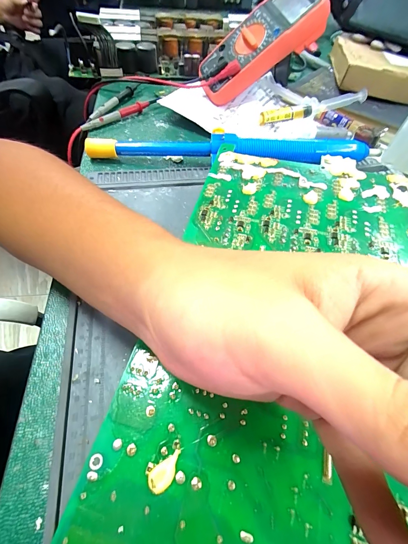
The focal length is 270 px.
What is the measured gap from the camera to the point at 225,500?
115mm

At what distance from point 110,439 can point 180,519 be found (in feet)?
0.149

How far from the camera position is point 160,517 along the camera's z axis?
113 mm

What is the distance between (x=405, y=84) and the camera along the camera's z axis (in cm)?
39.4

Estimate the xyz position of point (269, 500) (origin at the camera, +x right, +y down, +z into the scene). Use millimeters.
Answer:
(29, 99, 115)

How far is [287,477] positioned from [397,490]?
47mm

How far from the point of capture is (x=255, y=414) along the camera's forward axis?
0.132 metres

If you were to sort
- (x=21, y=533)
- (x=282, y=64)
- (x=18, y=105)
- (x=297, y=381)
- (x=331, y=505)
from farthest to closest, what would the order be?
1. (x=18, y=105)
2. (x=282, y=64)
3. (x=21, y=533)
4. (x=331, y=505)
5. (x=297, y=381)

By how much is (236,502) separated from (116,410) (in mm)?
69

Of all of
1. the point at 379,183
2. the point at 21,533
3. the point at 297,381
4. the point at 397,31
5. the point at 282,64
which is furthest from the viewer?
the point at 397,31

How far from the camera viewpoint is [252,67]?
1.178ft

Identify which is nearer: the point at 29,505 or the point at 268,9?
the point at 29,505

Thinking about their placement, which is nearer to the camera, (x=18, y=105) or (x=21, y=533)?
(x=21, y=533)

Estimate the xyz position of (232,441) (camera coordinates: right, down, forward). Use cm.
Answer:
(1.3, 8.1, 12.7)

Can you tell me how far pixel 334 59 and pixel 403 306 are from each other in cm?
58.6

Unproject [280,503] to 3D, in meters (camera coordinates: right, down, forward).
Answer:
(0.033, 0.100, 0.114)

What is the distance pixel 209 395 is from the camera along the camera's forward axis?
0.138m

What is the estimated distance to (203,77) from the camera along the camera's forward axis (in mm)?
379

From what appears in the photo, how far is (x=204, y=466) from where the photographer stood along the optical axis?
0.122 m

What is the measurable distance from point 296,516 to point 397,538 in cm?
4.8

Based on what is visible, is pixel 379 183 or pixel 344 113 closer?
pixel 379 183

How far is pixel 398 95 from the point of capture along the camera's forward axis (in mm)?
404
